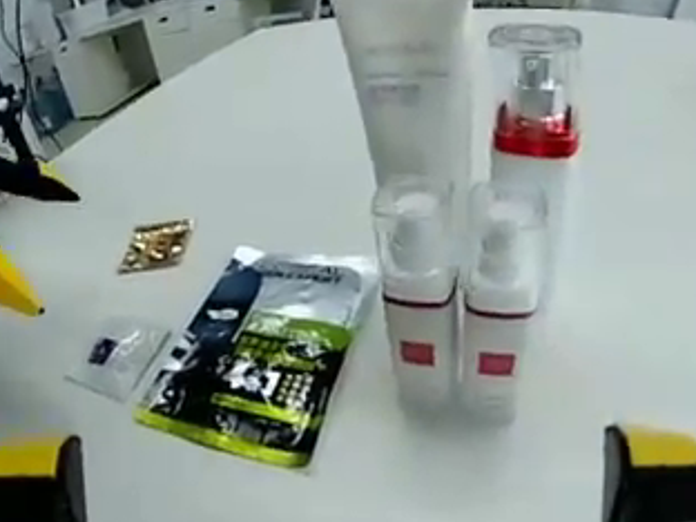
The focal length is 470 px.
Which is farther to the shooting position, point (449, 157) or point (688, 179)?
point (688, 179)

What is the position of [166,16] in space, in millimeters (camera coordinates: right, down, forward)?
(-1180, -1564, 2573)

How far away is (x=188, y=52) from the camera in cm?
269.1

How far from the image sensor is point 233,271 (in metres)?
0.346

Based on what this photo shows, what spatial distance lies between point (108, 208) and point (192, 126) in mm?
209

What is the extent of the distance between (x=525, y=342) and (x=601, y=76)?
549 millimetres

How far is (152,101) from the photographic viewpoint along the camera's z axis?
2.590 feet

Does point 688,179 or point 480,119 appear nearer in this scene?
point 688,179

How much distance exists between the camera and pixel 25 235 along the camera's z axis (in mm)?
471

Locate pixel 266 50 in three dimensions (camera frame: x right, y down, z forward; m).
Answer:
(-0.179, -0.460, 0.943)

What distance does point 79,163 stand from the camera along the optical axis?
0.617 m

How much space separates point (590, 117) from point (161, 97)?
0.727 metres

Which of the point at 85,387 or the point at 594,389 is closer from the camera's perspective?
the point at 594,389

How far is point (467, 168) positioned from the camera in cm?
20.8

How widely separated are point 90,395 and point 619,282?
1.162 ft

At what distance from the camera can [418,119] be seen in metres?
0.195

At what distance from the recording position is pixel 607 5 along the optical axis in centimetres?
92.1

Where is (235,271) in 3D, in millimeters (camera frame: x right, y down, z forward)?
(-84, 8, 345)

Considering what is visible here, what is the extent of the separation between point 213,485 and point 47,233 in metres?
0.398

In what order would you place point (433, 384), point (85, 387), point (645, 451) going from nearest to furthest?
point (645, 451), point (433, 384), point (85, 387)

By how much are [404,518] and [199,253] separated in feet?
0.884

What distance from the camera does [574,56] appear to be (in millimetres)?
154

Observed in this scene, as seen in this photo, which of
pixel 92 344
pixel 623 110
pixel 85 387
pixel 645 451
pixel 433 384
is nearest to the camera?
pixel 645 451
